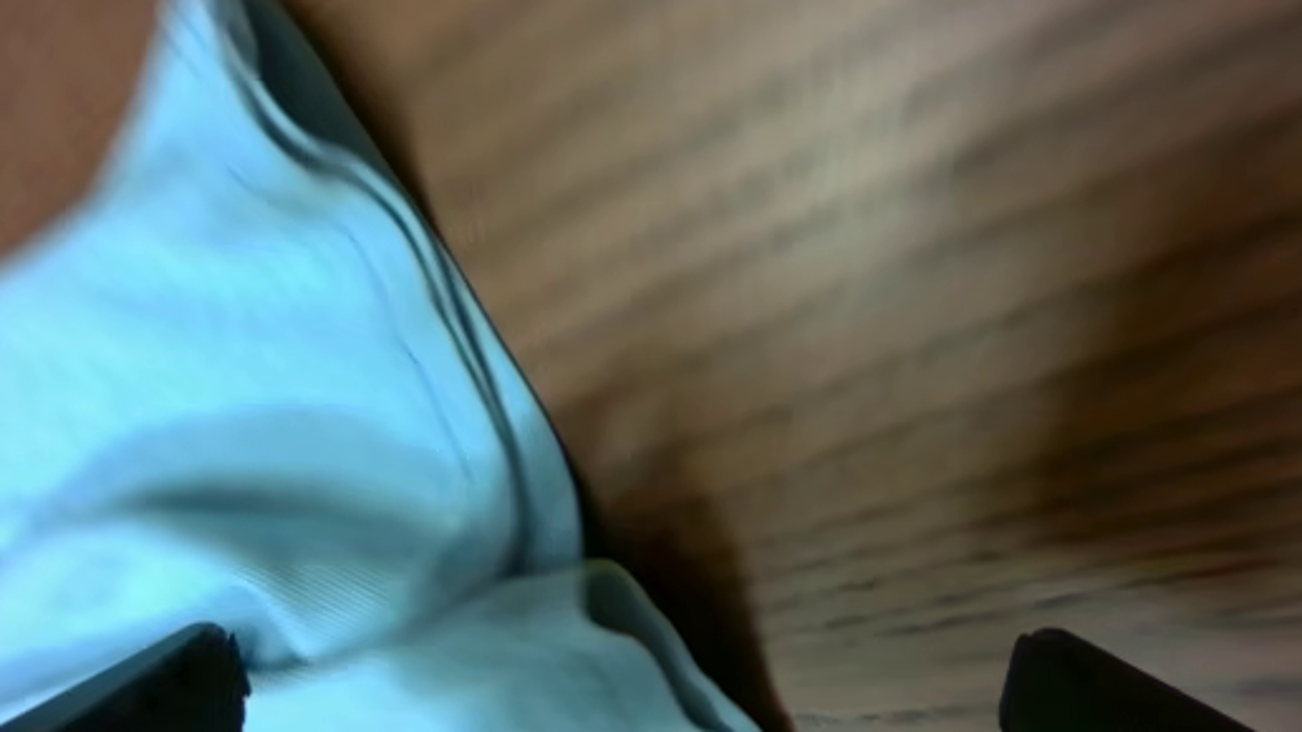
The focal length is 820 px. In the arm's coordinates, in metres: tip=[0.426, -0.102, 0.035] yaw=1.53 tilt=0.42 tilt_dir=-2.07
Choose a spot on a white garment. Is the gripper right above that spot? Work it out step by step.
White garment: pixel (208, 425)
Where the gripper would land: (716, 532)
Gap right in the image ≈ -0.109 m
Gap up in the image ≈ 0.004 m
Image right, in the arm's axes = (cos(yaw), sin(yaw)) = (cos(1.53), sin(1.53)) = (0.041, 0.999)
Image up, in the arm's axes = (-sin(yaw), cos(yaw)) = (-0.999, 0.041)
Move = gap right × image right + gap up × image up = -0.109 × (0.041, 0.999) + 0.004 × (-0.999, 0.041) = (-0.008, -0.109) m
New position = tip + move = (0.426, -0.102) + (-0.008, -0.109) = (0.418, -0.211) m
Distance to move = √((-0.008)² + (-0.109)²) = 0.109 m
Lined up (within 0.02 m)? 0.109 ≥ 0.02, so no
